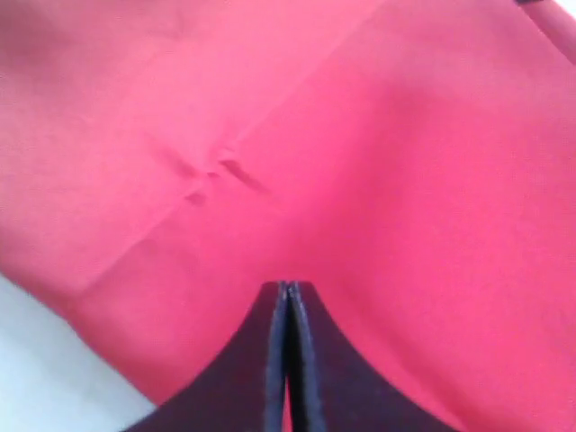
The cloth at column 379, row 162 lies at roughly 25.3 cm from the camera.
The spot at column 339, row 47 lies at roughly 26.0 cm from the camera.
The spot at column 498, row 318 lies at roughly 24.6 cm from the camera.
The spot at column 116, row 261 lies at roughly 21.8 cm from the camera.
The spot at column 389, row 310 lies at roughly 23.5 cm from the camera.
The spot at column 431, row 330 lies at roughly 23.7 cm from the camera.
